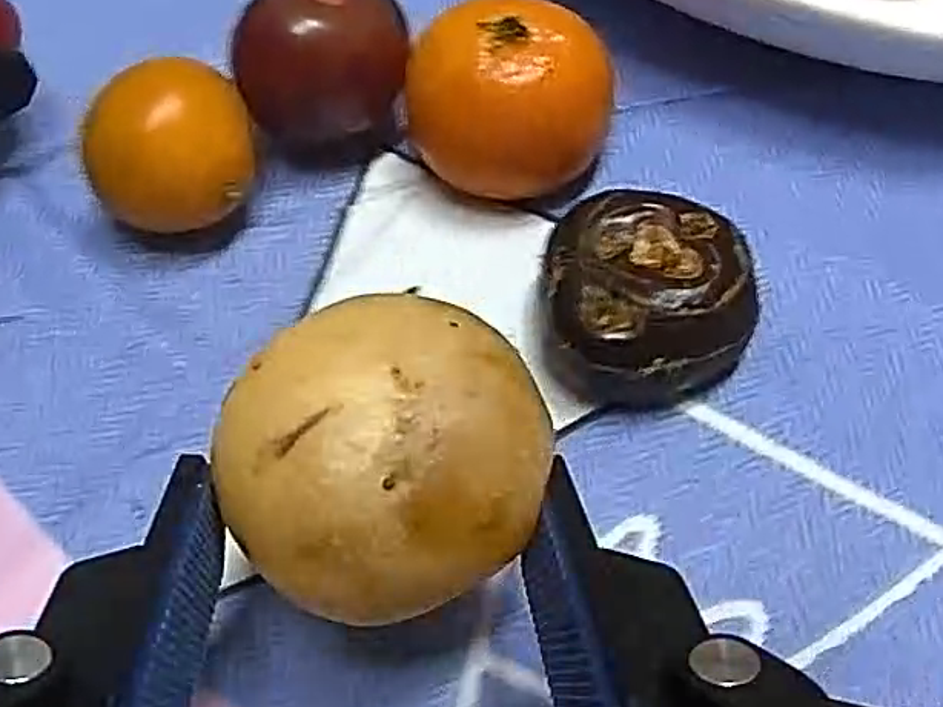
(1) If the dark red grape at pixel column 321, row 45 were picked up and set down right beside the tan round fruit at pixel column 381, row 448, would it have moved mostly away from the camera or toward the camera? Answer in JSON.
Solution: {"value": "toward the camera"}
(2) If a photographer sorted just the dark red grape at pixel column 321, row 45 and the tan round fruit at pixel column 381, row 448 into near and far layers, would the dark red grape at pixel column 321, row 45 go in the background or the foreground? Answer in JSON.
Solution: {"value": "the background"}
